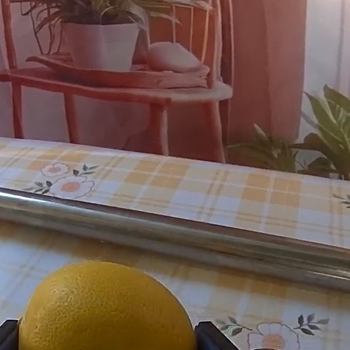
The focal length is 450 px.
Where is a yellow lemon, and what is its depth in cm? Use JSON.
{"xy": [108, 339], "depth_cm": 11.4}
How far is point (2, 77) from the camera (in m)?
0.856
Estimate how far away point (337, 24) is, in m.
0.516
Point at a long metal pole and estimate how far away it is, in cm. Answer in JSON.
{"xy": [189, 236], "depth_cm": 29.4}
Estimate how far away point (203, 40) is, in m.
0.631
